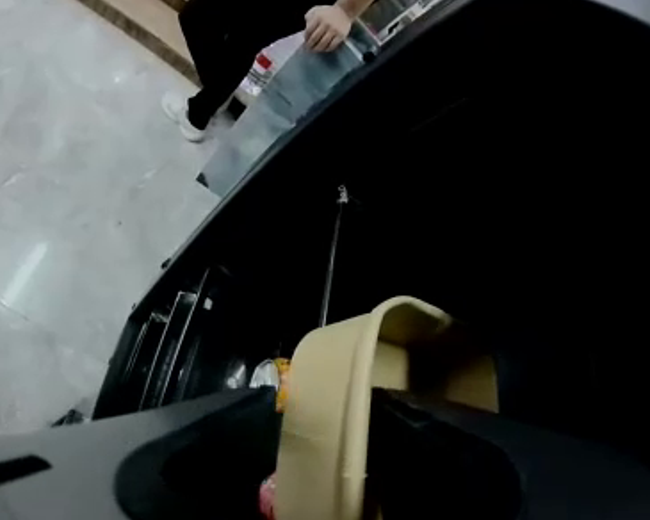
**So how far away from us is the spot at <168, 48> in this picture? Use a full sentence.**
Seen from the camera, the spot at <168, 48> lies at a depth of 105.6 centimetres.

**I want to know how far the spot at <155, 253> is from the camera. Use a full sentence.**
In this image, the depth of the spot at <155, 253> is roughly 86.6 centimetres.

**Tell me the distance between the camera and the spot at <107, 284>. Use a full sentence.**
The camera sees the spot at <107, 284> at a depth of 72.4 centimetres.

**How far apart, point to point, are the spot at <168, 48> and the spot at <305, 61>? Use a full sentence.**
Going straight from the spot at <168, 48> to the spot at <305, 61> covers 102.4 centimetres.

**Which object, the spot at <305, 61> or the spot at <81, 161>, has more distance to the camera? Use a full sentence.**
Comparing the spot at <305, 61> with the spot at <81, 161>, the object at greater depth is the spot at <81, 161>.

